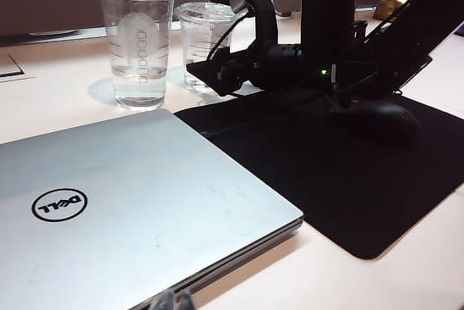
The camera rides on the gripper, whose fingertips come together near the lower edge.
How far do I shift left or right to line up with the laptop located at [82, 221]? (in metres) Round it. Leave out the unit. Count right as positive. -0.09
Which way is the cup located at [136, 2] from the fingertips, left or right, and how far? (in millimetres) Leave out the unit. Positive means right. -78
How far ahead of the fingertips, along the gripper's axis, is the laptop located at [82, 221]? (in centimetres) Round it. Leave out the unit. 16
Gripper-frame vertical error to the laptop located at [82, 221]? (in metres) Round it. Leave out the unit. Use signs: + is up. -0.11
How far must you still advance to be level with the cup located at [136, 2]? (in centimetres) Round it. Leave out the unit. 37
